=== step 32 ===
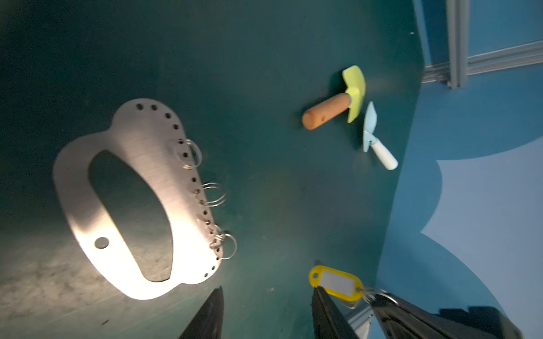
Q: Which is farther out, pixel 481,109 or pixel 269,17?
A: pixel 481,109
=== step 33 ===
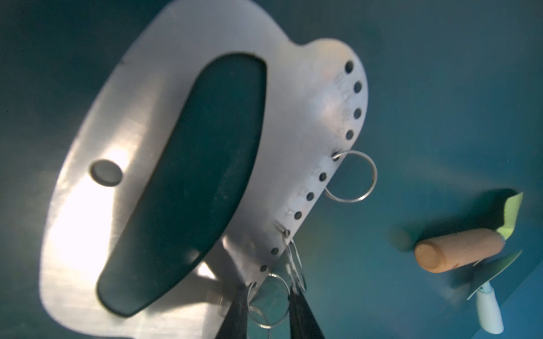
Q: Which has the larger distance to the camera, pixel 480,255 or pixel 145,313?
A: pixel 480,255
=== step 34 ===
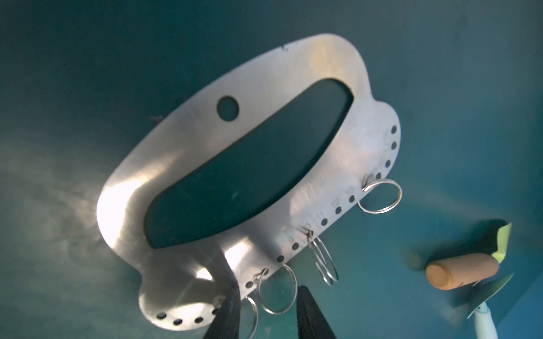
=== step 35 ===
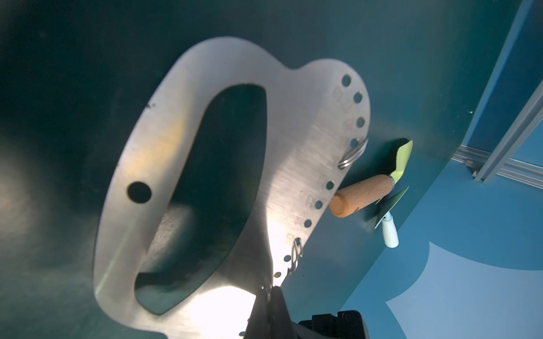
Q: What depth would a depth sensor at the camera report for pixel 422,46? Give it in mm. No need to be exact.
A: 151
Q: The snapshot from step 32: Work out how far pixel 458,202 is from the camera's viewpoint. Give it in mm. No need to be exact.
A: 529
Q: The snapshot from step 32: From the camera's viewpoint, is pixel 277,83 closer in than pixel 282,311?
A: yes
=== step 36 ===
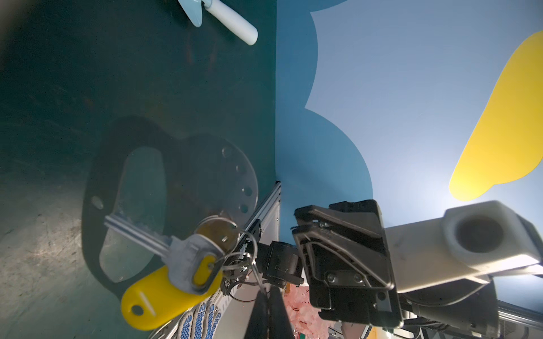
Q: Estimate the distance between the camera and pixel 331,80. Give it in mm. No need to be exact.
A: 521
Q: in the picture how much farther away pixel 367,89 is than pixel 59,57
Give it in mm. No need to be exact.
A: 369
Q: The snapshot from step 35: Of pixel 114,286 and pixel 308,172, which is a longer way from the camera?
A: pixel 308,172
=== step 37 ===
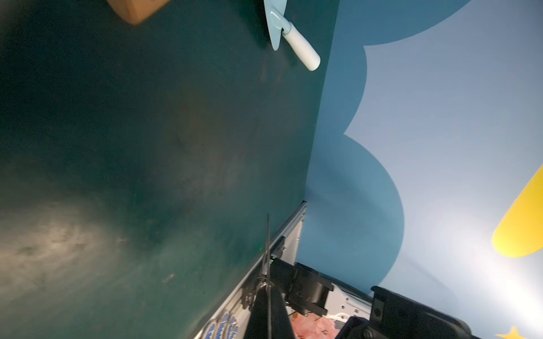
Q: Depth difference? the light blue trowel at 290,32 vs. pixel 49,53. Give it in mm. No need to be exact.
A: 165
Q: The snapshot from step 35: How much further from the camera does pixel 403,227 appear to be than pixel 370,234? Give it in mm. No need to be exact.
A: 212
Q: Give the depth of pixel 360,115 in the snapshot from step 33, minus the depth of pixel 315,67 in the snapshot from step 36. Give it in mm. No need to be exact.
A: -437
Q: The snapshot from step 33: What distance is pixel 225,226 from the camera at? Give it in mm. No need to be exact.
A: 77
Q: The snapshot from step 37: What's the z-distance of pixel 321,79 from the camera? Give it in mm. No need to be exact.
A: 481
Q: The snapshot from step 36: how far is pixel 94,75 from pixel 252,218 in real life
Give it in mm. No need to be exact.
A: 412
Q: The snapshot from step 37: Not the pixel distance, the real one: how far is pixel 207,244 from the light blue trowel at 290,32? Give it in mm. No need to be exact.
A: 286
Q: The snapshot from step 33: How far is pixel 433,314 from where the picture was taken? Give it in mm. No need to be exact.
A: 236
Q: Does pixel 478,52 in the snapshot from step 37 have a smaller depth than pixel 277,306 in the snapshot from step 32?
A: no
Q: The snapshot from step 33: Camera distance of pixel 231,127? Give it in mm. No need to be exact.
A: 65
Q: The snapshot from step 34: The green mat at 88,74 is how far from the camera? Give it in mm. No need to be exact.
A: 52
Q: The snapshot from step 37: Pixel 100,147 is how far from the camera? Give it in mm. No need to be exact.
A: 118
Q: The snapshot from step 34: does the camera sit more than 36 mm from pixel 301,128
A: yes
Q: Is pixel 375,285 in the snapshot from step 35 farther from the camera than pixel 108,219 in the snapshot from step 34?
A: yes
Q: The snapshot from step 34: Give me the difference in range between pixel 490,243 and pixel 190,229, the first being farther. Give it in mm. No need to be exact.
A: 142
